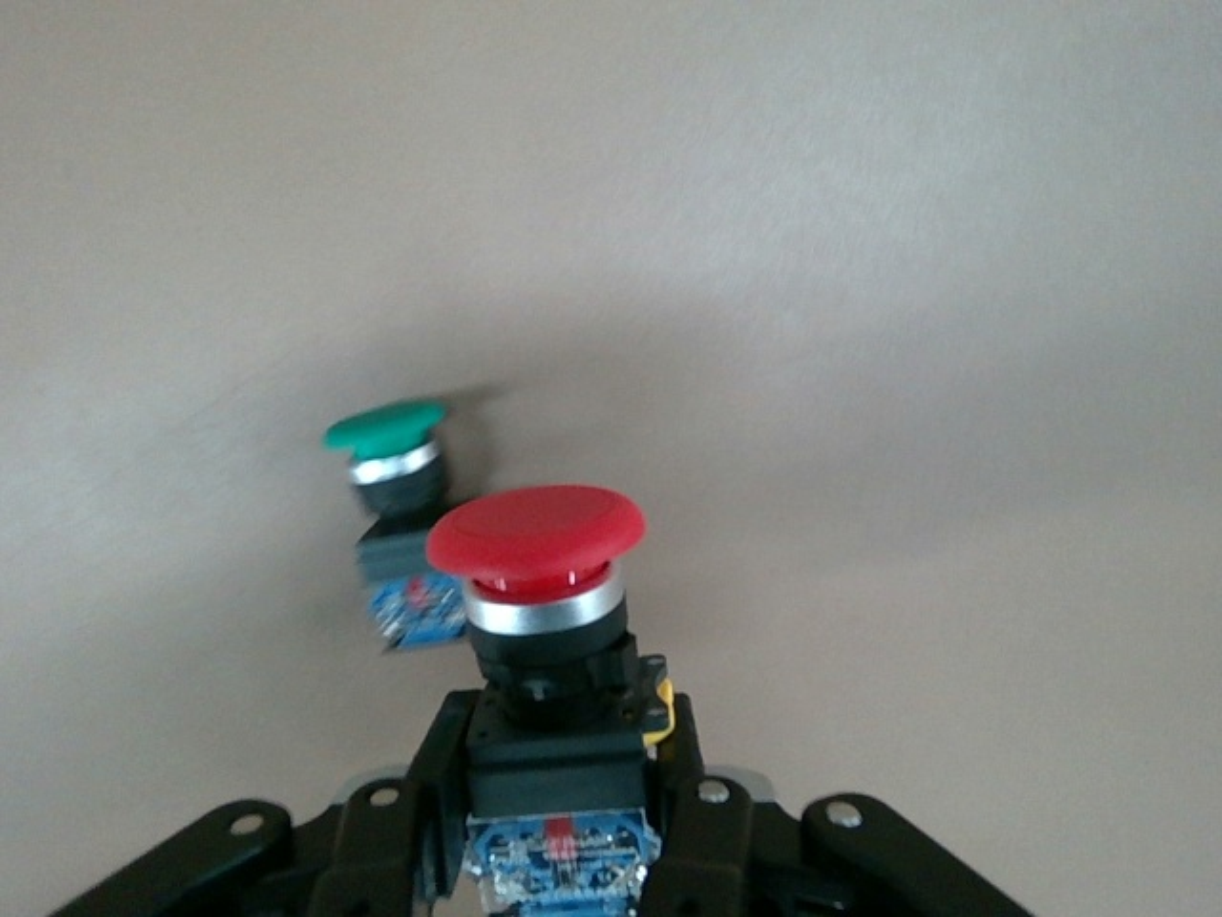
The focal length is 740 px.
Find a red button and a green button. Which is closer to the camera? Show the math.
Red button: at (537, 545), depth: about 13.3 cm
Green button: at (396, 428), depth: about 22.8 cm
Depths: 13.3 < 22.8
Closer: red button
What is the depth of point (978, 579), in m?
0.26
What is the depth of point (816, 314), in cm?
23.9
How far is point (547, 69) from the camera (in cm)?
22.7
